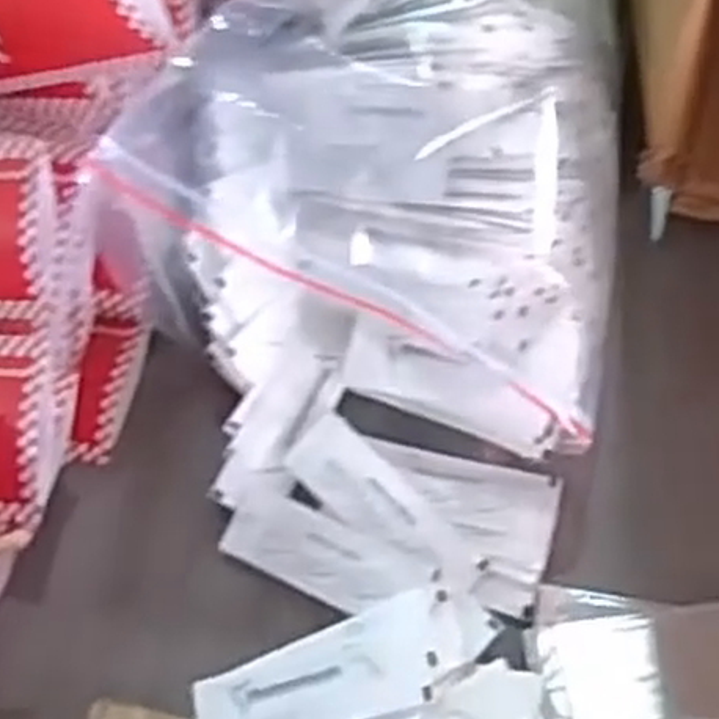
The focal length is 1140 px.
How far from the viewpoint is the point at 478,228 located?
1.477 ft

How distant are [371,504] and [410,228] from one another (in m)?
0.115

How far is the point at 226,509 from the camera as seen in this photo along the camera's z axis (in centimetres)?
48.9

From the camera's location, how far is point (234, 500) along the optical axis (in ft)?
1.606

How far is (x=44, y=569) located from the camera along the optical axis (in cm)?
49.5

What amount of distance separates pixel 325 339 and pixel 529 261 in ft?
0.341

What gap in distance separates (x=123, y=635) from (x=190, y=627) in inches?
1.08

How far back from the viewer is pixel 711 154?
597mm

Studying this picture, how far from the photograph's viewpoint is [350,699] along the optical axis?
44.5 cm

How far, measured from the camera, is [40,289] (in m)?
0.475

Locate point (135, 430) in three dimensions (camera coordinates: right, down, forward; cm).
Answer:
(-9.9, 3.1, 52.2)

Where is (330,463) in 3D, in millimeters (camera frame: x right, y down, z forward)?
(-12, 43, 485)

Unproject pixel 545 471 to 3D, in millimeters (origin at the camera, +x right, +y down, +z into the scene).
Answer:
(78, 46, 479)

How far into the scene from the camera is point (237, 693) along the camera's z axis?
0.455 metres

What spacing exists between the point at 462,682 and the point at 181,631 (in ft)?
0.400

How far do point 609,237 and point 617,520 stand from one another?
122 mm

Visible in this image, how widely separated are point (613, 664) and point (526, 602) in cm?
4.0

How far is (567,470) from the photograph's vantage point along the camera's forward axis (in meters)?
0.479
